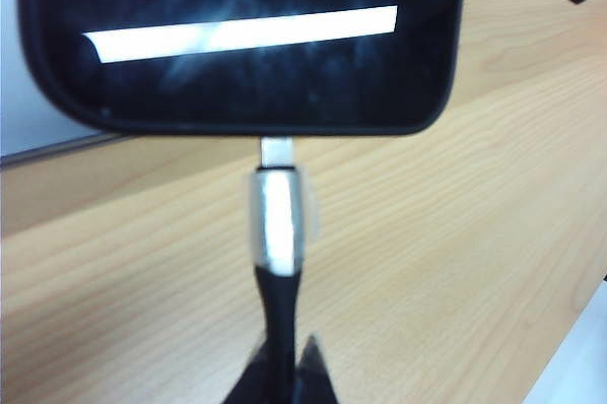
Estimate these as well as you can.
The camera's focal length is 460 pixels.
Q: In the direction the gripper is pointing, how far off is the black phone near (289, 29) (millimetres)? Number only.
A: 12
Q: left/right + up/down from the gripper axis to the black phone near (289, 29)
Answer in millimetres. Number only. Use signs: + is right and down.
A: [2, -63]
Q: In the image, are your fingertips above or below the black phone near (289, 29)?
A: below
